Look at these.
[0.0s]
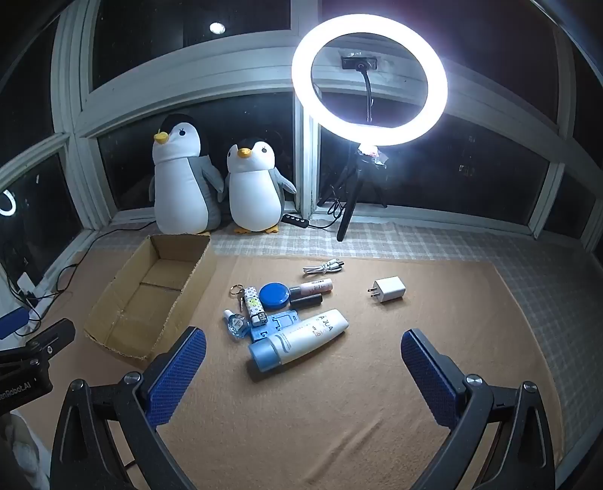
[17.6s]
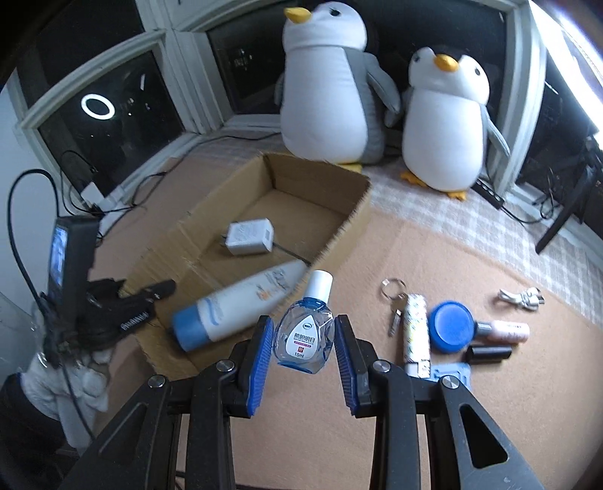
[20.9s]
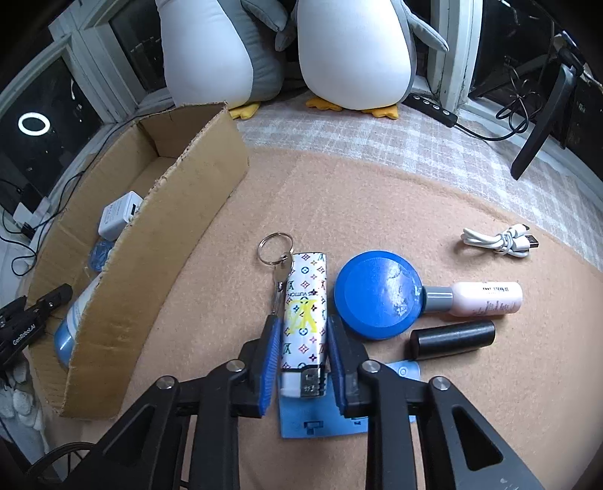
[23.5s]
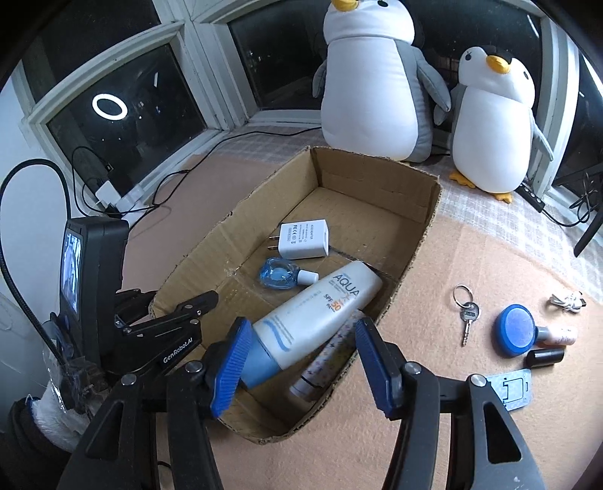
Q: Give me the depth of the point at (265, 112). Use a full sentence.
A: The camera's distance to the point at (265, 112) comes out to 20.5 inches.
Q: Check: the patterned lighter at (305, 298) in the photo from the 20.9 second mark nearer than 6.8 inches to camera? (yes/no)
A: yes
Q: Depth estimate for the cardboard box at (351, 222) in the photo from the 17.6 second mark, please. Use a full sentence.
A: The distance from the camera to the cardboard box at (351, 222) in the photo from the 17.6 second mark is 7.7 inches.
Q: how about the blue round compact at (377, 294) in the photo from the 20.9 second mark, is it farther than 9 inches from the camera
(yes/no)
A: no
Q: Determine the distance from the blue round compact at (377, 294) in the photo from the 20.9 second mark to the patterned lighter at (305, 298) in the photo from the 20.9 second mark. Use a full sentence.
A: The blue round compact at (377, 294) in the photo from the 20.9 second mark and the patterned lighter at (305, 298) in the photo from the 20.9 second mark sit about 1.5 inches from each other.
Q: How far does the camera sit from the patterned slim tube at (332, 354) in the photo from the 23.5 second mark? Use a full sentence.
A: Measured from the camera, the patterned slim tube at (332, 354) in the photo from the 23.5 second mark is 6.4 inches away.
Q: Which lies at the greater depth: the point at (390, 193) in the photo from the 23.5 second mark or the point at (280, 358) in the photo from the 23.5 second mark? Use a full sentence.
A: Of the pair the point at (390, 193) in the photo from the 23.5 second mark and the point at (280, 358) in the photo from the 23.5 second mark, the one farther out is the point at (390, 193) in the photo from the 23.5 second mark.
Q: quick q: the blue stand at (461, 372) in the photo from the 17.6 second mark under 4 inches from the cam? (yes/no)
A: no
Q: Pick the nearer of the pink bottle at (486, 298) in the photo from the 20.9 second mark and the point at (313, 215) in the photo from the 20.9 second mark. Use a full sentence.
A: The nearer to the camera, of the pink bottle at (486, 298) in the photo from the 20.9 second mark and the point at (313, 215) in the photo from the 20.9 second mark, is the pink bottle at (486, 298) in the photo from the 20.9 second mark.
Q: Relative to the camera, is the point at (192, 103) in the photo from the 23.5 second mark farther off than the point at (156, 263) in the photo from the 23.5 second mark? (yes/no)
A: yes
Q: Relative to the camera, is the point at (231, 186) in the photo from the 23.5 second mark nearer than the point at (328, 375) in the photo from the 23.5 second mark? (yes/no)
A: no
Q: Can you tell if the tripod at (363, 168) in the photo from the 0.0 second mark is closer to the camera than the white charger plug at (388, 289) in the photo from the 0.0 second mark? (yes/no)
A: no
